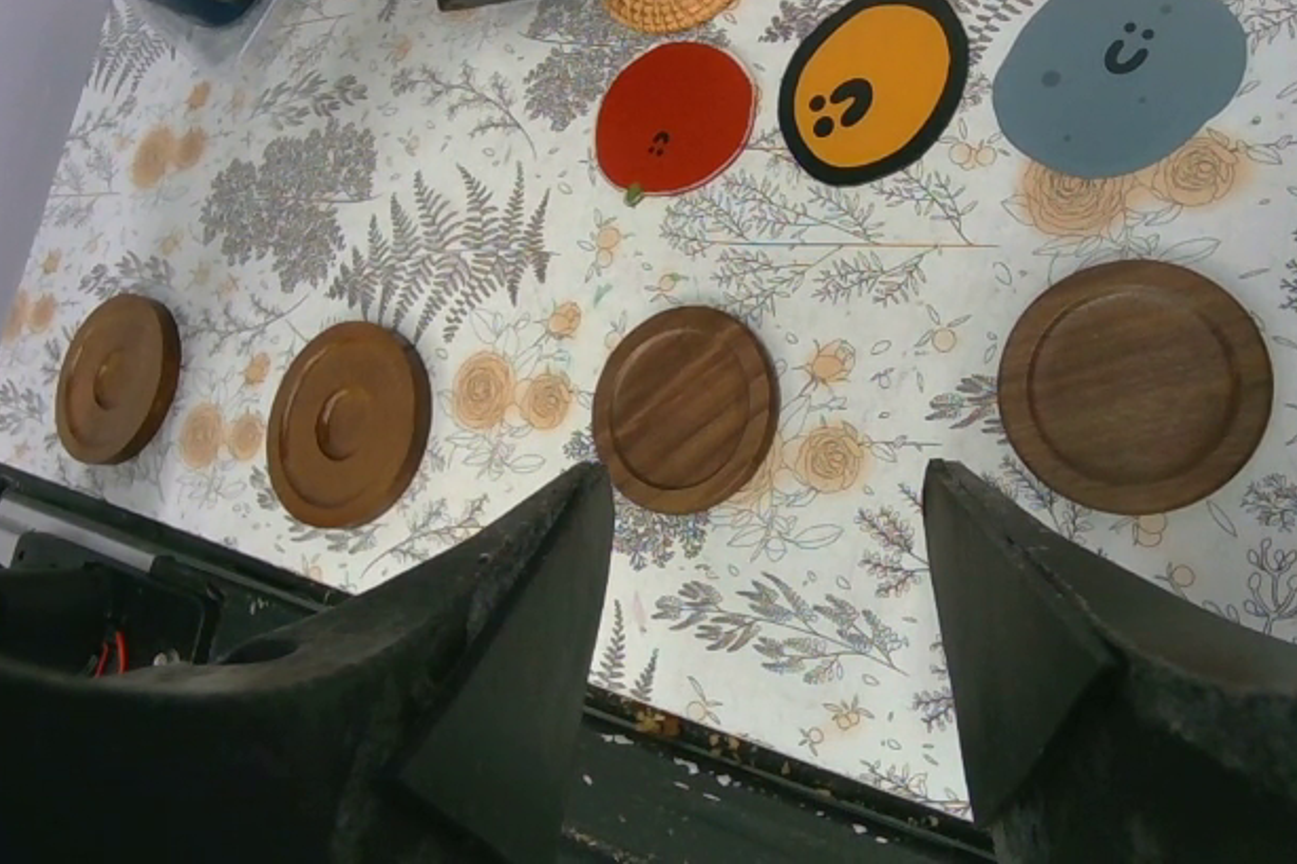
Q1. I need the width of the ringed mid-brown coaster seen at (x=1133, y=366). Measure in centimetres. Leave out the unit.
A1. 8.9

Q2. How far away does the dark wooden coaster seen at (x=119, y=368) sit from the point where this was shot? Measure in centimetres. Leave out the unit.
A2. 57.3

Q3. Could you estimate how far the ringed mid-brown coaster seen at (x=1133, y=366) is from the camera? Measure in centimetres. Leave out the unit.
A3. 31.8

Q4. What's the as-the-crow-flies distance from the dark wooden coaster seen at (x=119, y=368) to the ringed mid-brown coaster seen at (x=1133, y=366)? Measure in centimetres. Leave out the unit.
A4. 59.7

